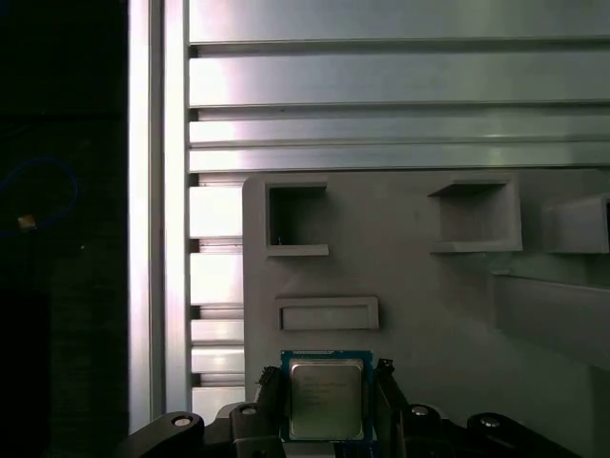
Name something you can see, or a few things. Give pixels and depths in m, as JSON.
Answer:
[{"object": "cpu", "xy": [326, 399], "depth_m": 0.149}, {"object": "grey fixture plate", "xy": [419, 287], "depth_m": 0.219}]

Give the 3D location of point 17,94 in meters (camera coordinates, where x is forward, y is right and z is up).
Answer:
(1.100, -0.843, 0.410)

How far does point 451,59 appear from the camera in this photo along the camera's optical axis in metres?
0.23

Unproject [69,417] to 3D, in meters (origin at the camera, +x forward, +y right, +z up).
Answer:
(1.060, -0.666, -0.520)

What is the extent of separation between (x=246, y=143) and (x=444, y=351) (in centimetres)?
17.1

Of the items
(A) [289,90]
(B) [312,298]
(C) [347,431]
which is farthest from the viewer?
(A) [289,90]

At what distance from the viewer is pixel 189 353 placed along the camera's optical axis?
0.23 meters

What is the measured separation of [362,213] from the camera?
0.22 metres

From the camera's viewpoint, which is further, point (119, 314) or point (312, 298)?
point (119, 314)

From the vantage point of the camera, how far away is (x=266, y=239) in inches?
7.13

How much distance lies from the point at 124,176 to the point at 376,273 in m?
1.05

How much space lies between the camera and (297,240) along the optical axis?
8.69 inches

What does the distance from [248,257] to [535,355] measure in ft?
0.58

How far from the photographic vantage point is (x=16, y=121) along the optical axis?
3.608ft

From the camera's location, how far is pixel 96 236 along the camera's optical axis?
1083 millimetres

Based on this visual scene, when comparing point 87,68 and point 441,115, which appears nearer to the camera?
point 441,115

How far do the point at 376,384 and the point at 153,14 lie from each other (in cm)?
24.5

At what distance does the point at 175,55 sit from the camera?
23.2cm
